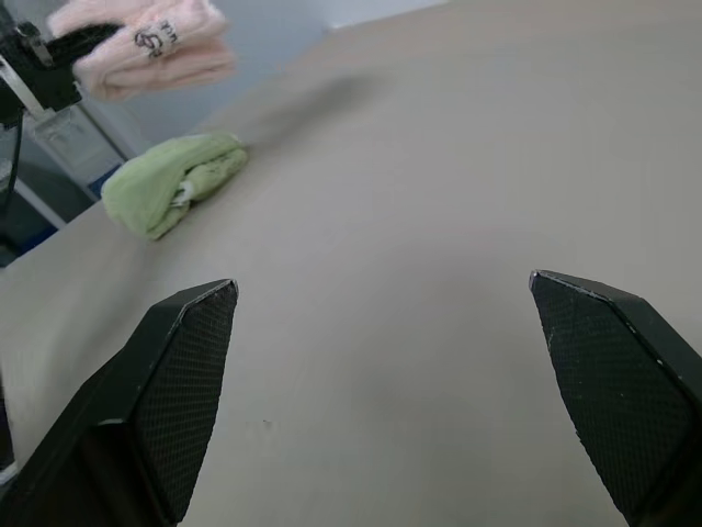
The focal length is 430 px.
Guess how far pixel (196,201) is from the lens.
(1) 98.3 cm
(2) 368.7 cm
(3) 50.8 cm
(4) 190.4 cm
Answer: 3
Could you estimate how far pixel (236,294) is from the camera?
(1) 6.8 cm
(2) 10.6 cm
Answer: 2
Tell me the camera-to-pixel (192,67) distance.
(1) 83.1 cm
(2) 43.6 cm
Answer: 2
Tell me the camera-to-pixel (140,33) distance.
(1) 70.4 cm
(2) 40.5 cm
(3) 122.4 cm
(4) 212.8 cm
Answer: 2
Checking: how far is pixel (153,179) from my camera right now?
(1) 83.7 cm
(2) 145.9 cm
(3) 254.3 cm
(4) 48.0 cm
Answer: 4
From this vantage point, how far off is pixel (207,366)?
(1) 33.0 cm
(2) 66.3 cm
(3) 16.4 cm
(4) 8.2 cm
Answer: 4
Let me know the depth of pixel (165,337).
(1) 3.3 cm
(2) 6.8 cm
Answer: 2
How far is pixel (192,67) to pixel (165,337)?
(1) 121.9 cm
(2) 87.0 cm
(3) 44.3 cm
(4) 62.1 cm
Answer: 3
